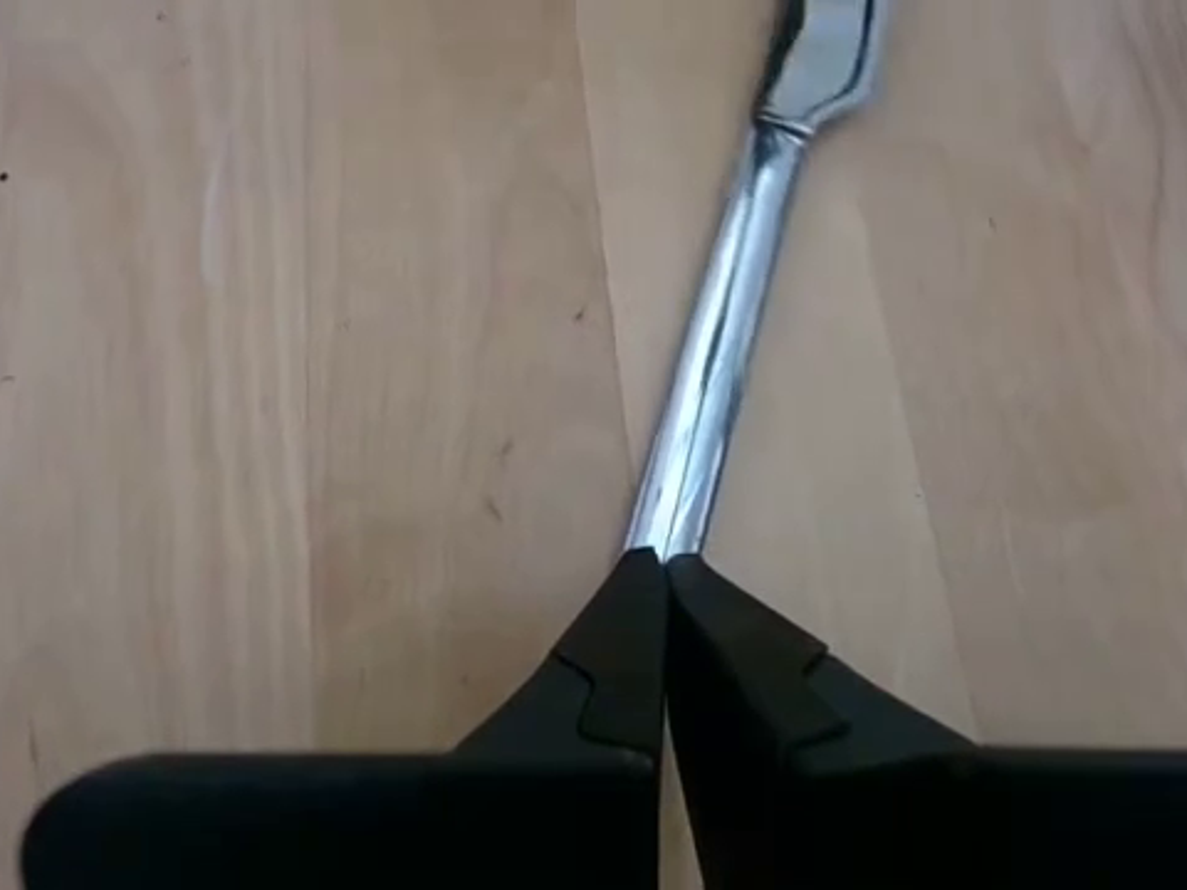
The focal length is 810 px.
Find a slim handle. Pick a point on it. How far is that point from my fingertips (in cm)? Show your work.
Where the fingertips would meet: at (660, 586), depth ≈ 10.9 cm
Slim handle: at (678, 490), depth ≈ 11.6 cm
Ahead = object depth - fingertip depth = 11.6 - 10.9 = 0.7 cm
Right of the fingertips ≈ 0.3 cm
Down from the fingertips ≈ -1.3 cm
Distance = √(ahead² + right² + down²) = √(0.7² + 0.3² + (-1.3)²) = 1.5 cm
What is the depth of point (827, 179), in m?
0.14
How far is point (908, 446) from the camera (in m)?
0.13
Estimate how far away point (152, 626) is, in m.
0.11
